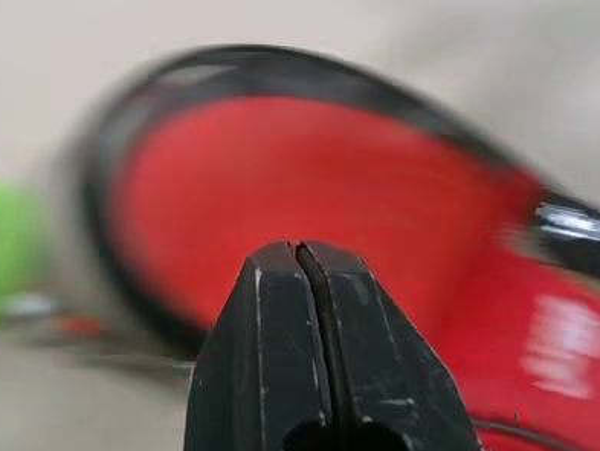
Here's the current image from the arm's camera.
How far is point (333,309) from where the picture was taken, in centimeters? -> 7.4 centimeters
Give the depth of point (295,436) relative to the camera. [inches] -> 2.4 inches
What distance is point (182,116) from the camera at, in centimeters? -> 23.1 centimeters
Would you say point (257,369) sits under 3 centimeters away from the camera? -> No
